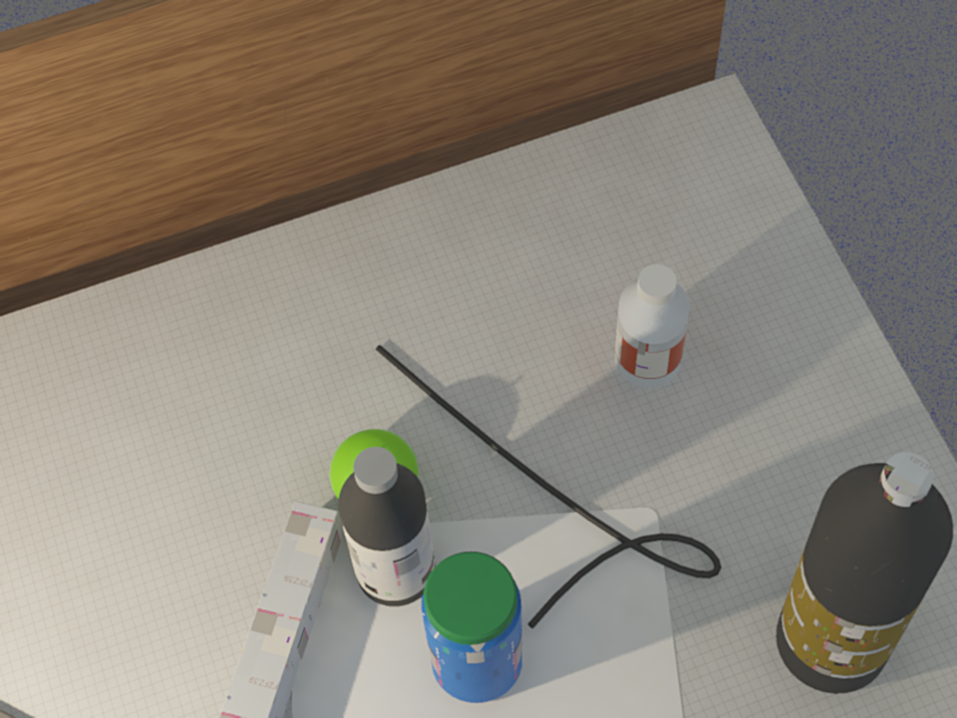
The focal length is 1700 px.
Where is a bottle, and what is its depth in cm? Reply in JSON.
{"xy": [651, 327], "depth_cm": 135.4}
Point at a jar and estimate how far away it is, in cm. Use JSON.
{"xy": [474, 626], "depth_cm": 118.5}
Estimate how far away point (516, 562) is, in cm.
136.4
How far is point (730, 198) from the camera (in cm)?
152.3
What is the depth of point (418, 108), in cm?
154.5
